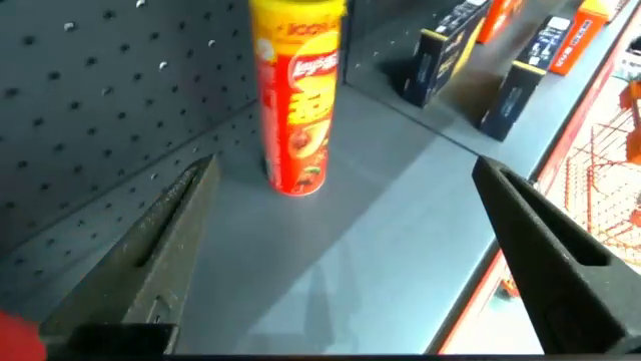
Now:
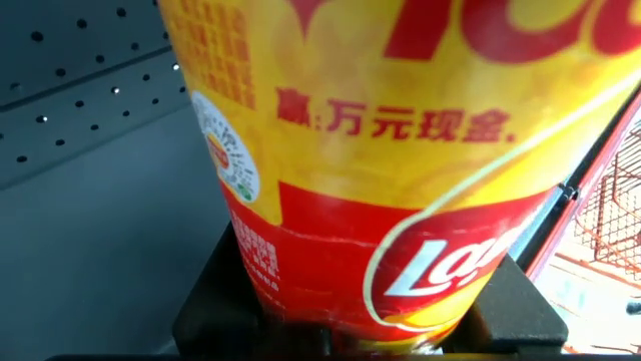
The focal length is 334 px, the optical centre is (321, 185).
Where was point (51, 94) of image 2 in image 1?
[165, 160]
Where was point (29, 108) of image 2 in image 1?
[154, 172]
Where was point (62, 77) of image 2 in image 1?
[170, 148]
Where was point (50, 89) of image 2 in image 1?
[164, 157]
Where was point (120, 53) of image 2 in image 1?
[202, 126]
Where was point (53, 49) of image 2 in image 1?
[168, 132]
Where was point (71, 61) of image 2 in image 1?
[176, 137]
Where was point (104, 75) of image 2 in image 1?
[193, 142]
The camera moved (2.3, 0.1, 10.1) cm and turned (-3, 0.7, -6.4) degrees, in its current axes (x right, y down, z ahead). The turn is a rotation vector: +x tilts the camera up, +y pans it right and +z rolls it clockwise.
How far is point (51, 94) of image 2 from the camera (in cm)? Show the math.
Same point in image 1: (165, 160)
Lens distortion: small
Corrected for the turn = (165, 160) rotated by (3, -0.7, 6.4) degrees = (164, 124)
Disparity in x = 164 - 51 = 113 px
Pixels from centre = 164 - 321 = -157 px
Depth = (focal length * move right - pixels from centre * move ahead) / disparity = (334 * 2.3 - (-157) * 10.1) / 113 = (768.2 - (-1585.7)) / 113 = 2353.9 / 113 = 20.8 cm
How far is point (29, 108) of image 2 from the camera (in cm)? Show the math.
Same point in image 1: (154, 172)
Lens distortion: small
Corrected for the turn = (154, 172) rotated by (3, -0.7, 6.4) degrees = (152, 135)
Disparity in x = 152 - 29 = 123 px
Pixels from centre = 152 - 321 = -169 px
Depth = (focal length * move right - pixels from centre * move ahead) / disparity = (334 * 2.3 - (-169) * 10.1) / 123 = (768.2 - (-1706.9)) / 123 = 2475.1 / 123 = 20.1 cm
